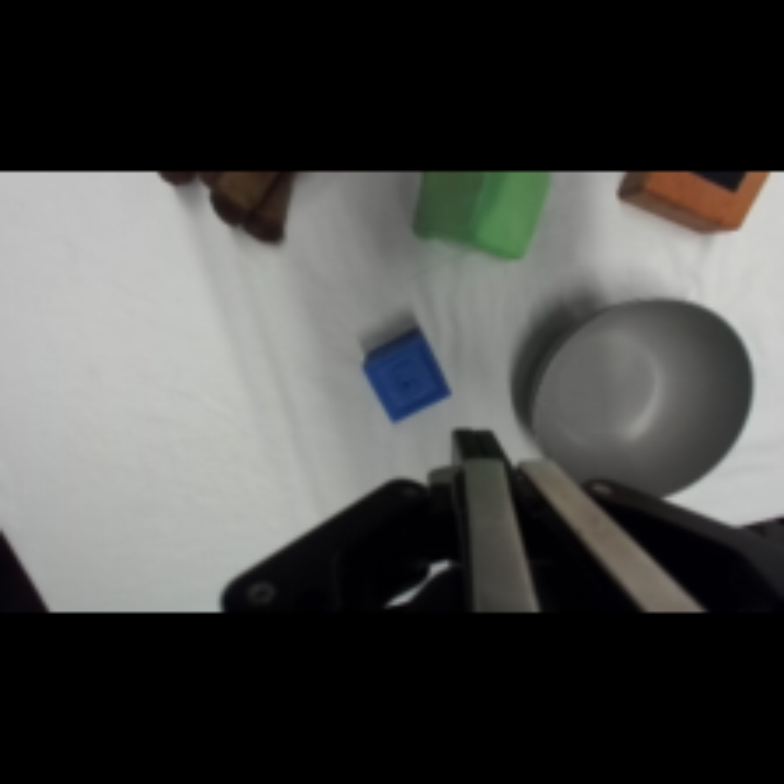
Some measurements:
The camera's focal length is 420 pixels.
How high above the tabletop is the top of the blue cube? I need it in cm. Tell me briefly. Its top is 5.0 centimetres up.
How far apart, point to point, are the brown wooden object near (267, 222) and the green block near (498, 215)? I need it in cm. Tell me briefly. approx 18.2 centimetres
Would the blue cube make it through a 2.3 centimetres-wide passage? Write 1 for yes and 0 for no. 0
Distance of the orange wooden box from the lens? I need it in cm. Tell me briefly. Roughly 32.9 centimetres.
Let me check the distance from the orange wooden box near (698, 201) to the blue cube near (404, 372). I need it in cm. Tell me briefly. Around 26.5 centimetres, point to point.
